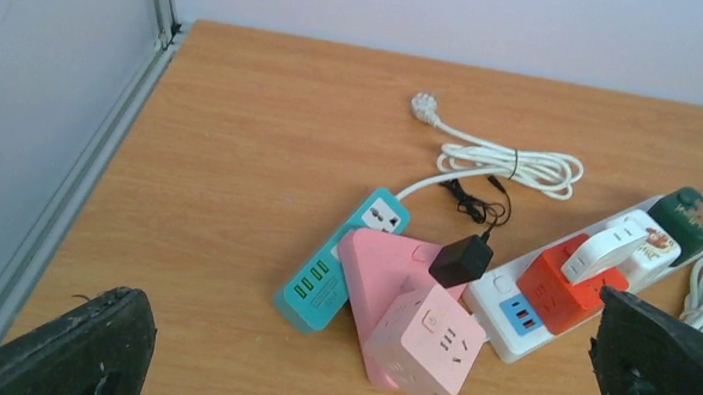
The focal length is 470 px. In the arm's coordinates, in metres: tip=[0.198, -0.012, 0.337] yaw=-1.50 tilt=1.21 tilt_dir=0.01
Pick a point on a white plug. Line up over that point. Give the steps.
White plug: pixel (604, 250)
Spot straight below the gripper: below the image
Gap right in the image ≈ 0.210 m
Gap up in the image ≈ 0.149 m
Image right, in the arm's axes = (cos(yaw), sin(yaw)) = (cos(-1.50), sin(-1.50)) = (0.071, -0.997)
Image up, in the arm's axes = (-sin(yaw), cos(yaw)) = (0.997, 0.071)
Move = gap right × image right + gap up × image up = 0.210 × (0.071, -0.997) + 0.149 × (0.997, 0.071) = (0.163, -0.199) m
Target = tip + move = (0.198, -0.012) + (0.163, -0.199) = (0.361, -0.211) m
Distance to move = √(0.163² + (-0.199)²) = 0.257 m
Lined up before the move (within 0.02 m)? 0.257 ≥ 0.02, so no
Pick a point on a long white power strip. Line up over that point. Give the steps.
Long white power strip: pixel (513, 340)
Spot straight below the gripper: below the image
Gap right in the image ≈ 0.179 m
Gap up in the image ≈ 0.122 m
Image right, in the arm's axes = (cos(yaw), sin(yaw)) = (cos(-1.50), sin(-1.50)) = (0.071, -0.997)
Image up, in the arm's axes = (-sin(yaw), cos(yaw)) = (0.997, 0.071)
Move = gap right × image right + gap up × image up = 0.179 × (0.071, -0.997) + 0.122 × (0.997, 0.071) = (0.134, -0.170) m
Target = tip + move = (0.198, -0.012) + (0.134, -0.170) = (0.332, -0.182) m
Distance to move = √(0.134² + (-0.170)²) = 0.216 m
Lined up before the move (within 0.02 m)? 0.216 ≥ 0.02, so no
